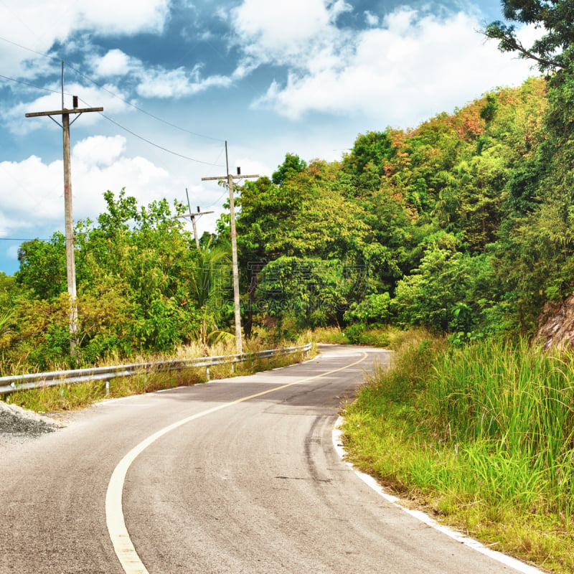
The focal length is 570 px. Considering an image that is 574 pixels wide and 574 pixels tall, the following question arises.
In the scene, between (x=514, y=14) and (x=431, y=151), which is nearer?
(x=514, y=14)

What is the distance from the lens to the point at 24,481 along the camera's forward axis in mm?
6234

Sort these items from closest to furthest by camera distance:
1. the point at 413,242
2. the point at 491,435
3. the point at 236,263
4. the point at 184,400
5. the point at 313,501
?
the point at 313,501 → the point at 491,435 → the point at 184,400 → the point at 236,263 → the point at 413,242

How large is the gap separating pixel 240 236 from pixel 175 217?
15.2 meters

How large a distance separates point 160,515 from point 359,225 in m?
51.2

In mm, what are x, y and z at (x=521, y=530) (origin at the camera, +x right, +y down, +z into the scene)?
(1899, 1975, 4613)

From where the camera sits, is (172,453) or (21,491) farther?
(172,453)

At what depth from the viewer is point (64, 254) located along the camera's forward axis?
26188 millimetres

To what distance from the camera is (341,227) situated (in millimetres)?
52031

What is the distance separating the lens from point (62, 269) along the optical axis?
26.3 metres

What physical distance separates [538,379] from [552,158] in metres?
16.2

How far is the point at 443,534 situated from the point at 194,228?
41917 millimetres

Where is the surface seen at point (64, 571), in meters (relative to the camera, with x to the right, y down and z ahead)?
(-1.49, 1.91, 3.83)

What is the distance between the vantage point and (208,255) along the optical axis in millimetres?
33031

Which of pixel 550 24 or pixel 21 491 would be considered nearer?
pixel 21 491

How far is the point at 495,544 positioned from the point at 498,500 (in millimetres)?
942

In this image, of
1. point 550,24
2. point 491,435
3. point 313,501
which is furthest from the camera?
point 550,24

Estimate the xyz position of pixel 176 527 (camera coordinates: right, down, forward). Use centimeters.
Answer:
(-92, 200, 474)

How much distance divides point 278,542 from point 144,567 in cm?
105

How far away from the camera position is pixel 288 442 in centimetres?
889

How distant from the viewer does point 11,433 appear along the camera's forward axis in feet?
29.9

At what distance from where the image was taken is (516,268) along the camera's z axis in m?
15.3

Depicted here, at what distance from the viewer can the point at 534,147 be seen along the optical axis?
80.9 ft
